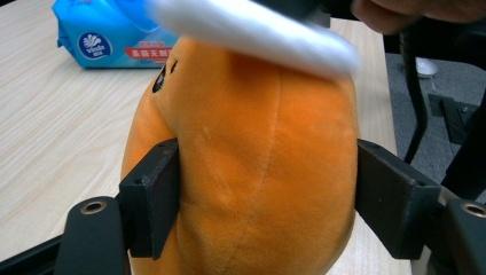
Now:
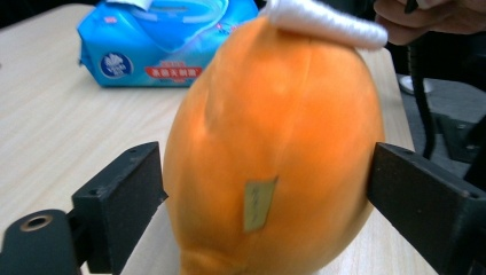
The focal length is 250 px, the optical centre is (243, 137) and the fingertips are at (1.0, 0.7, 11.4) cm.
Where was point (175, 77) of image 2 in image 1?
[156, 57]
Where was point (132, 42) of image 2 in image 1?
[109, 22]
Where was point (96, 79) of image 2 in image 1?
[77, 60]
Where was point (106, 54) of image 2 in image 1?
[83, 34]
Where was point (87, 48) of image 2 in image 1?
[64, 28]
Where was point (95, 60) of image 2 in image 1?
[73, 40]
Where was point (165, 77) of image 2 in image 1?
[145, 58]
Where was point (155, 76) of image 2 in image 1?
[135, 57]
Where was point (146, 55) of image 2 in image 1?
[124, 35]
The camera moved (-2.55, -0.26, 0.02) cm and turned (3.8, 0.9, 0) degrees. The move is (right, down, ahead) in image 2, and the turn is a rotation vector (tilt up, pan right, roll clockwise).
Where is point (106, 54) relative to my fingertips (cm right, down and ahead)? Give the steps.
In image 1: (83, 34)
Lens distortion: small
Without the rotation = (83, 34) rotated by (-3.8, -0.9, 0) degrees = (81, 52)
Parallax in x = 81 - 106 = -25 px
Pixels from centre = 81 - 243 = -162 px
Depth = (focal length × move right - pixels from centre × move ahead) / parallax = (250 × (-2.55) - (-162) × 0.02) / (-25) = (-637.5 - (-3.24)) / (-25) = -634.26 / (-25) = 25.4 cm
Right of the camera ≈ -14.1 cm
Down from the camera ≈ -8.6 cm
From the fingertips = (right, down, depth) - fingertips = (-14.1, -8.6, 25.4) - (1.0, 0.7, 11.4) = (-15.1, -9.3, 14.0) cm
Is that point where the fingertips would close? no
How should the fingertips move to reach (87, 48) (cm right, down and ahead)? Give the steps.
In image 1: (64, 28)
Lens distortion: small
Without the rotation = (64, 28) rotated by (-3.8, -0.9, 0) degrees = (63, 46)
Parallax in x = 63 - 87 = -24 px
Pixels from centre = 63 - 243 = -180 px
Depth = (focal length × move right - pixels from centre × move ahead) / parallax = (250 × (-2.55) - (-180) × 0.02) / (-24) = (-637.5 - (-3.6)) / (-24) = -633.9 / (-24) = 26.4 cm
Right of the camera ≈ -16.6 cm
Down from the camera ≈ -9.5 cm
From the fingertips = (right, down, depth) - fingertips = (-16.6, -9.5, 26.4) - (1.0, 0.7, 11.4) = (-17.6, -10.2, 15.0) cm
Is that point where the fingertips would close? no
